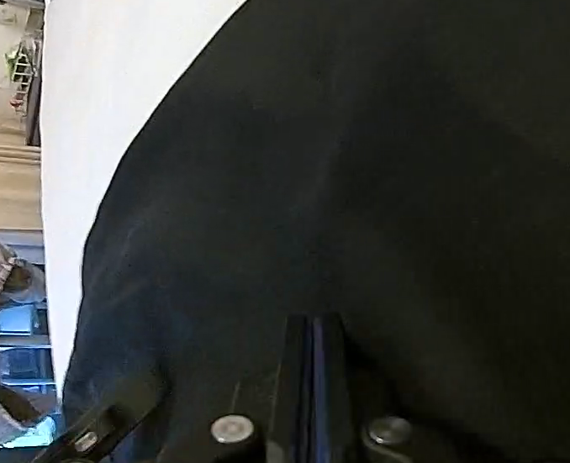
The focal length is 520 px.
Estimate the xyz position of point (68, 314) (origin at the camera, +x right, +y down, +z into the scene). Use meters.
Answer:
(-0.227, 0.090, 0.502)

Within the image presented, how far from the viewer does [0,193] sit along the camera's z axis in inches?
61.12

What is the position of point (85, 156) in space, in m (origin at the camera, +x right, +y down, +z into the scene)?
(-0.198, -0.070, 0.477)

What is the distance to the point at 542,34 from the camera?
0.100m

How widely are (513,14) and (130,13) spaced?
1.173ft

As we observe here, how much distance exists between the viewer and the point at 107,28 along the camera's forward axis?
17.93 inches

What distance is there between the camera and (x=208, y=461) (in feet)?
0.261

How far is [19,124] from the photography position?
1.793 m

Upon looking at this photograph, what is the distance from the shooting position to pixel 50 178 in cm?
68.0

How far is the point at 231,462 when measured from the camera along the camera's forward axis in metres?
0.082

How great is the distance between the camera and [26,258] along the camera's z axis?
58.68 inches

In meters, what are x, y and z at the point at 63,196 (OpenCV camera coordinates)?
(-0.262, -0.038, 0.567)

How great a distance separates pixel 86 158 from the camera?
1.539 ft
